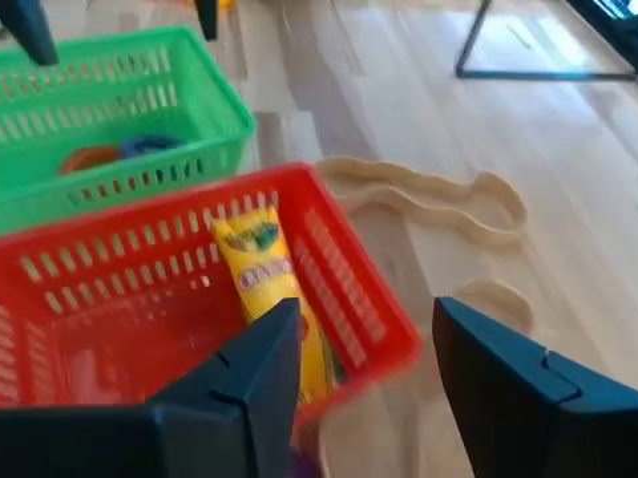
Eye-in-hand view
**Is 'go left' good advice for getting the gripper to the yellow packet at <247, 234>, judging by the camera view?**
yes

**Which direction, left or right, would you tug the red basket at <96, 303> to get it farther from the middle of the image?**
left

